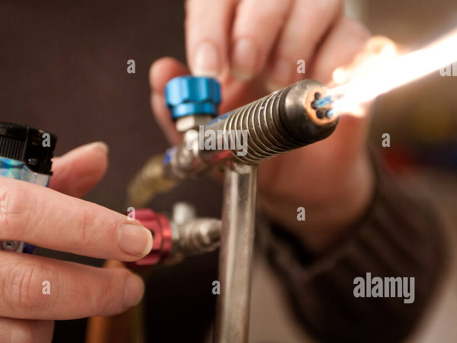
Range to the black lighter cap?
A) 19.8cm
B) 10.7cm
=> A) 19.8cm
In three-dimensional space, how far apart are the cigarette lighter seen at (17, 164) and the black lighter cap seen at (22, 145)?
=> 0.7cm
